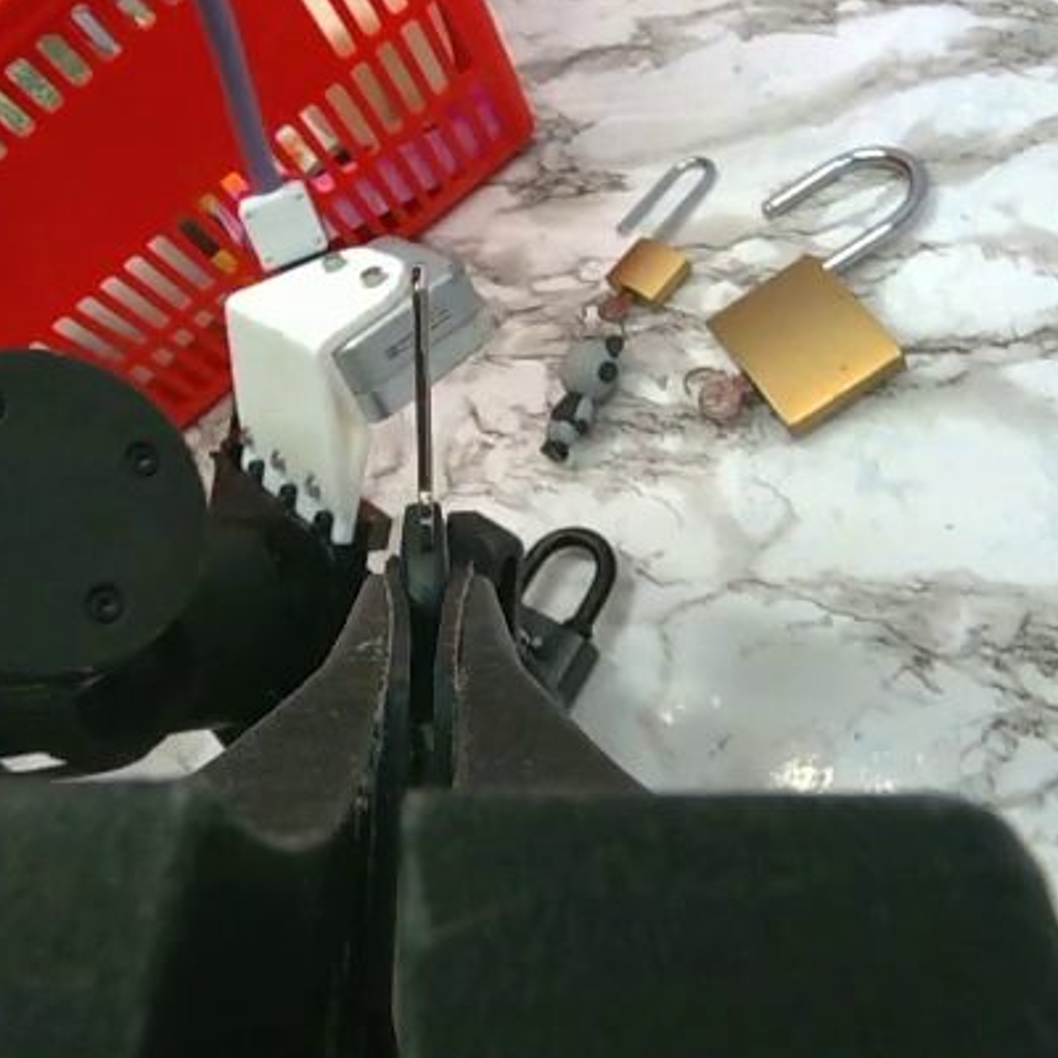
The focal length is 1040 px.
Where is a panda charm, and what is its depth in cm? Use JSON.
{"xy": [588, 368], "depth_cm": 43.9}
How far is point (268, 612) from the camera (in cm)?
25.8
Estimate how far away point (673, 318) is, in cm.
45.8
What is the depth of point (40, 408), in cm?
17.3
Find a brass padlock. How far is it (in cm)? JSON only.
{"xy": [805, 342], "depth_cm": 40.2}
